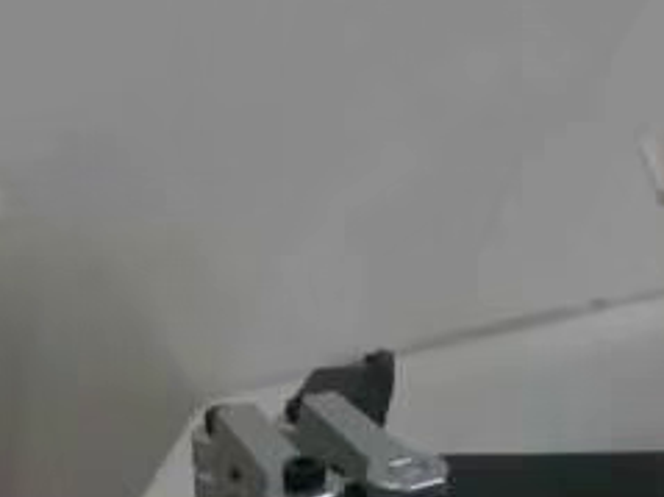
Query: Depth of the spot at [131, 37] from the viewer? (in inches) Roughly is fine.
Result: 28 inches
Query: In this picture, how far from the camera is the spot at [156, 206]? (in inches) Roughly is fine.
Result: 29 inches
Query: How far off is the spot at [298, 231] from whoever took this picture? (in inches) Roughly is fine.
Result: 29 inches
